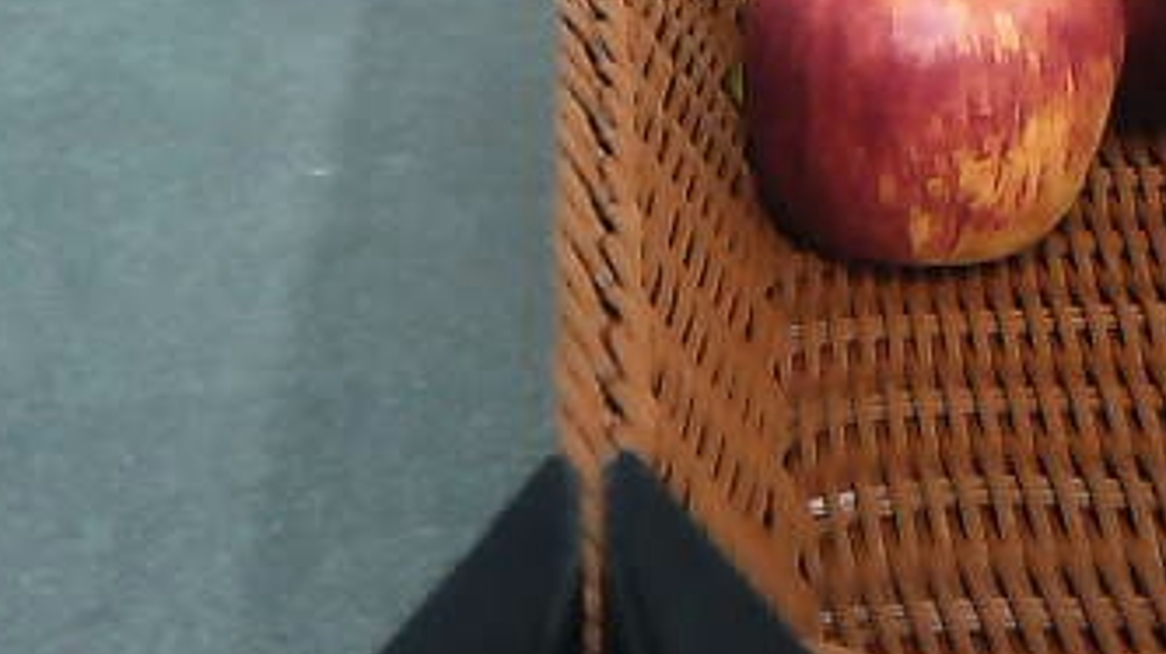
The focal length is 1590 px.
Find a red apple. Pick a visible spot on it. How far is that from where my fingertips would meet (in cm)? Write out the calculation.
Where the fingertips would meet: at (606, 502), depth ≈ 12.3 cm
Red apple: at (929, 22), depth ≈ 27.3 cm
Ahead = object depth - fingertip depth = 27.3 - 12.3 = 15.0 cm
Right of the fingertips ≈ 5.7 cm
Down from the fingertips ≈ -4.7 cm
Distance = sqrt(ahead^2 + right^2 + down^2) = sqrt(15.0^2 + 5.7^2 + (-4.7)^2) = 16.7 cm
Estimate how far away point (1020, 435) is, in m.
0.274
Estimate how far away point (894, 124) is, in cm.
27.8
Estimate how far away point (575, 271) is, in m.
0.237
